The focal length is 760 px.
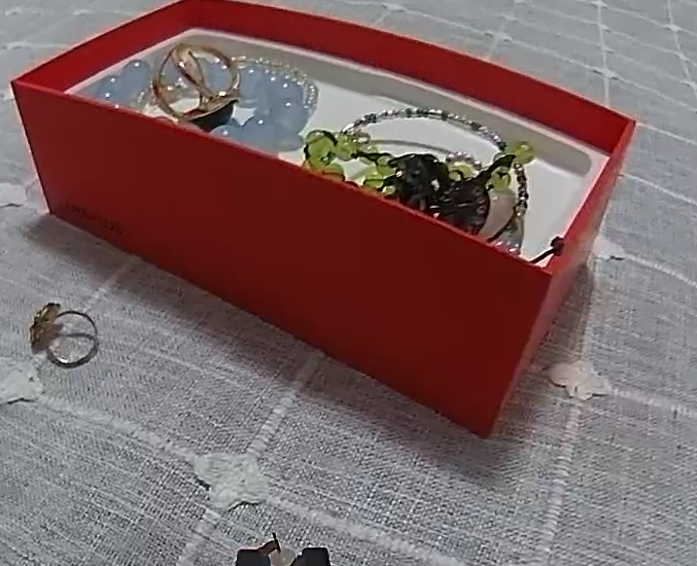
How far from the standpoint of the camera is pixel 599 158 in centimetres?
18.6

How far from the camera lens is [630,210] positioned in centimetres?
25.1

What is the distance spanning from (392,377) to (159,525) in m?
0.071

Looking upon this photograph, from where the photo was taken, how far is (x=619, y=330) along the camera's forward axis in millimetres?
194

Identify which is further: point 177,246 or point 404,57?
point 404,57

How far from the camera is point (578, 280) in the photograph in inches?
8.30

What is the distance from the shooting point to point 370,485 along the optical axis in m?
0.145

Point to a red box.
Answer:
[304, 256]

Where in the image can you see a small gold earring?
(275, 557)

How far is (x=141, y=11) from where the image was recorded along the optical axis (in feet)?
1.305

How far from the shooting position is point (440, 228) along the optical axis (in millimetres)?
130

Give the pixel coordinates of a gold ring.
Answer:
[64,331]

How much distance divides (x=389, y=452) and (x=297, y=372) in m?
0.035

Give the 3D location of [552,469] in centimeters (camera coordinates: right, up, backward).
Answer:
(5.3, -4.6, -15.1)

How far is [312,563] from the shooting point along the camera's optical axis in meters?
0.091

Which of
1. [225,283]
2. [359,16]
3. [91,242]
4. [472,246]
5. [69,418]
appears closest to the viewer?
[472,246]

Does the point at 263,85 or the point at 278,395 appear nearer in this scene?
the point at 278,395

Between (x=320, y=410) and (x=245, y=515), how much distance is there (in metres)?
0.036

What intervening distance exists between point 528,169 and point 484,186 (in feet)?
0.144

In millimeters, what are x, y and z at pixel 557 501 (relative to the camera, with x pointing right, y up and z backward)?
(53, -52, -144)
